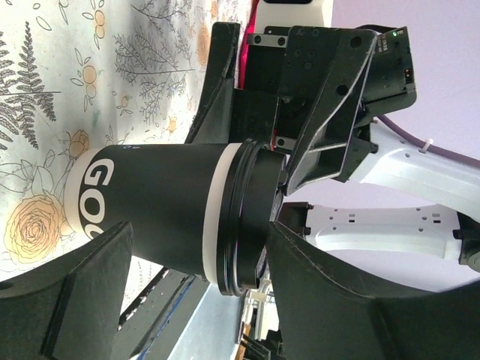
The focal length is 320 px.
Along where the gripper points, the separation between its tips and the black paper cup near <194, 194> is 14 millimeters.
